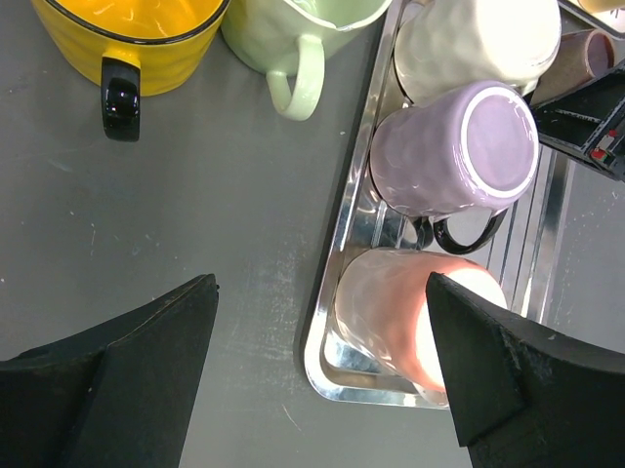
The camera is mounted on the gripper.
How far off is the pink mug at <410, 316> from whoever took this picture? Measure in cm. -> The range from the camera to the pink mug at <410, 316> is 21.4 cm.
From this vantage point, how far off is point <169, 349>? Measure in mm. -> Point <169, 349> lies at roughly 105 mm from the camera.
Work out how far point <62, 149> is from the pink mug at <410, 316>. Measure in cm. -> Straight-line distance, point <62, 149> to the pink mug at <410, 316>: 21.9 cm.
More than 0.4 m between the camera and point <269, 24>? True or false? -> False
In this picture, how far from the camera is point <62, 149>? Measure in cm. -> Point <62, 149> has a depth from the camera of 21.5 cm.
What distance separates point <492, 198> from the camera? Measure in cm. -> The distance from the camera to point <492, 198> is 23.8 cm.
